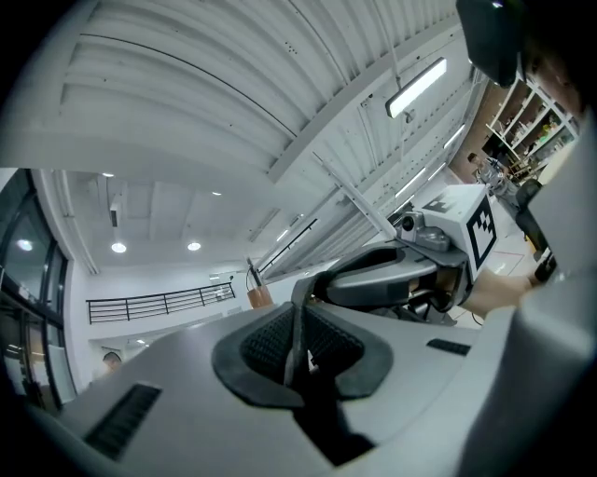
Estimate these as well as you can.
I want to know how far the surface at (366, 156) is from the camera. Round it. 2.10 m
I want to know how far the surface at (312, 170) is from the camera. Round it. 1.81 m
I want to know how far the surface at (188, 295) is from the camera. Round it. 4.58 m
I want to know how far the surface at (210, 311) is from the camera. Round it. 4.90 m
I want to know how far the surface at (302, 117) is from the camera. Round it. 1.10 m
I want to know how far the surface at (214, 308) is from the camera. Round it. 5.07 m
